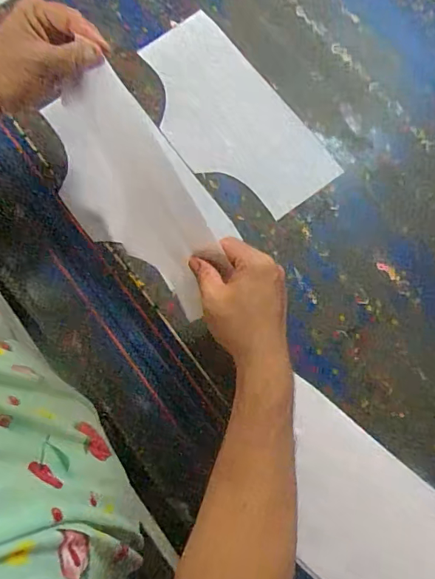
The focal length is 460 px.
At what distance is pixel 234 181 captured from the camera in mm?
601

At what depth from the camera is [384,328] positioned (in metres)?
0.563

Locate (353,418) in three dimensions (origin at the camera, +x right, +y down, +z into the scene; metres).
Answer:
(0.159, 0.151, 0.541)

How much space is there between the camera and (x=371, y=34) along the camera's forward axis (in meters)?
0.623

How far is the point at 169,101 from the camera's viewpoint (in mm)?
637

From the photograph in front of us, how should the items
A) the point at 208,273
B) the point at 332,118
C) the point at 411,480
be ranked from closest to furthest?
the point at 208,273
the point at 411,480
the point at 332,118

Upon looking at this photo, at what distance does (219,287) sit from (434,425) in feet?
1.021

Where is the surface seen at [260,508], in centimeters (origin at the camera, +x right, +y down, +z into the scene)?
(3.5, 17.6, 37.0)

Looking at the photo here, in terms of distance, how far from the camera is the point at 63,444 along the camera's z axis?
1.274 feet

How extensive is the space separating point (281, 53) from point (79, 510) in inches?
24.27

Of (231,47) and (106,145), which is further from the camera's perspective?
(231,47)

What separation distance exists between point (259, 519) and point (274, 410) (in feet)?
0.283

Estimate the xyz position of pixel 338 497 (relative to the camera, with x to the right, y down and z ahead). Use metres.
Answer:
(0.139, 0.240, 0.533)

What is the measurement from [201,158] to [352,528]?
0.481 meters

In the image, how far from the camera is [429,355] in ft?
1.820

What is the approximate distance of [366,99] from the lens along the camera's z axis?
0.623 meters

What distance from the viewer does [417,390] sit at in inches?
21.46

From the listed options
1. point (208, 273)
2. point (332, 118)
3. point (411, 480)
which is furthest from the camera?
point (332, 118)

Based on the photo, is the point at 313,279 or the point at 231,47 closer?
the point at 313,279

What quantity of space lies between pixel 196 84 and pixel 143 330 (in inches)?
13.59

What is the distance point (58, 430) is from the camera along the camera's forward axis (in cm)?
39.5

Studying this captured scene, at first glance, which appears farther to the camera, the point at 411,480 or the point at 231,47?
the point at 231,47

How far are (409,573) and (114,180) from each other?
21.74 inches
